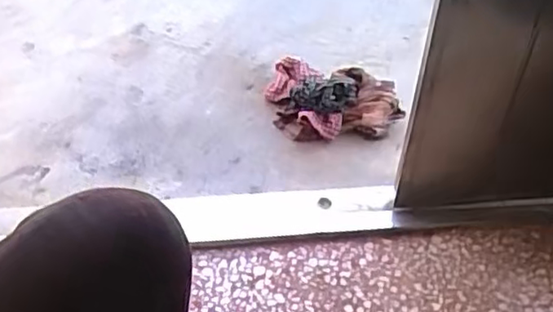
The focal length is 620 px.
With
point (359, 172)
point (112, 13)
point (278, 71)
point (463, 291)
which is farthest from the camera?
point (112, 13)

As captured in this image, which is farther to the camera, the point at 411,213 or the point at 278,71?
the point at 278,71

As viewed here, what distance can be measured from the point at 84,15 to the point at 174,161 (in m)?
0.551

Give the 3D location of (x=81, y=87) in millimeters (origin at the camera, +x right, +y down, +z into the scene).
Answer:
(-428, -149, 1336)

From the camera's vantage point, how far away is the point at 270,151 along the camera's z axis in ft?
3.878

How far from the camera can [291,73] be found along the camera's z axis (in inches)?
51.87

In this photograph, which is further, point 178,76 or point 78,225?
point 178,76

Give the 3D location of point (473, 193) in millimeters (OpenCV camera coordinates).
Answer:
(331, 62, 1068)

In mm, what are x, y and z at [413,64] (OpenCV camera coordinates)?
(306, -203, 1397)

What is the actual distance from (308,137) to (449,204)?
11.67 inches

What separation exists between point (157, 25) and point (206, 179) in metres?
0.525

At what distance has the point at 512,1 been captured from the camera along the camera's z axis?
1.120 metres

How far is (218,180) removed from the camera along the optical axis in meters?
1.145

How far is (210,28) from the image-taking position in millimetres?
1479

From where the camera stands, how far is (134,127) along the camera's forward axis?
126.1cm

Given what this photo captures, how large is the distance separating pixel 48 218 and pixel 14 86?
3.426ft

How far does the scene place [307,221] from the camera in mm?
1086

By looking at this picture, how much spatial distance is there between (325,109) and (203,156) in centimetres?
25.7

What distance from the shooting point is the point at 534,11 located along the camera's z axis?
112.7 cm

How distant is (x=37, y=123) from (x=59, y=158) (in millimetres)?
145

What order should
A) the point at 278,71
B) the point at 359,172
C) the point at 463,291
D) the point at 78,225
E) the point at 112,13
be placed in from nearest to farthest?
the point at 78,225, the point at 463,291, the point at 359,172, the point at 278,71, the point at 112,13

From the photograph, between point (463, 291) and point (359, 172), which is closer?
point (463, 291)

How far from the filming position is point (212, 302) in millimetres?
921
